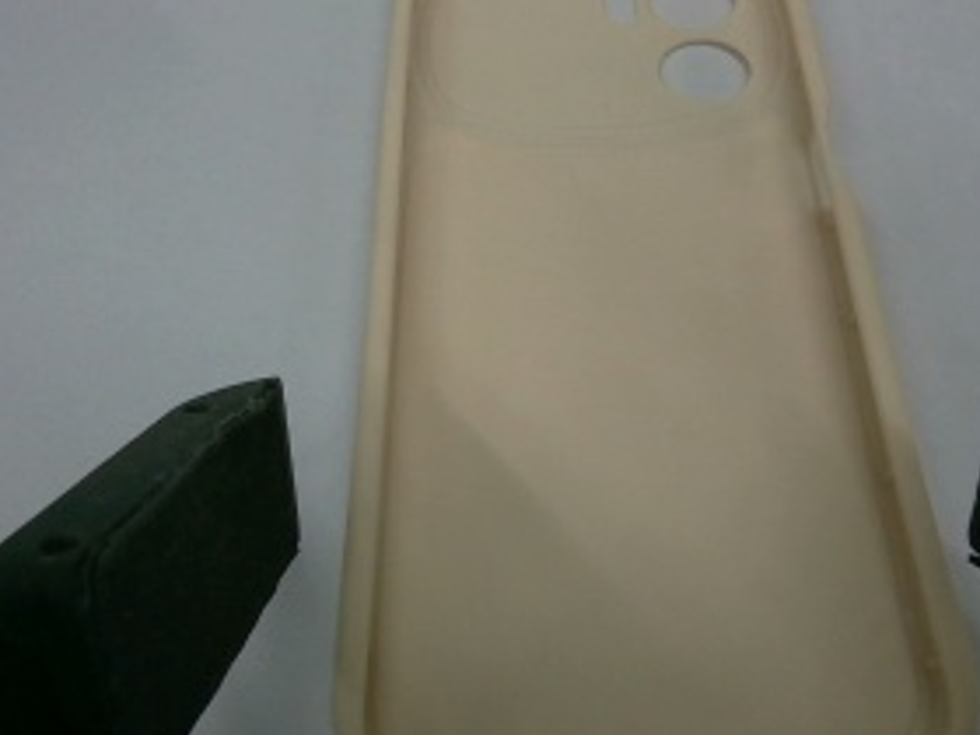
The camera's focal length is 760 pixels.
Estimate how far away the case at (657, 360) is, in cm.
12.4
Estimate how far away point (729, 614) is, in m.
0.11
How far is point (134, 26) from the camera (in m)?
0.16
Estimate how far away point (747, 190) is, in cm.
14.1
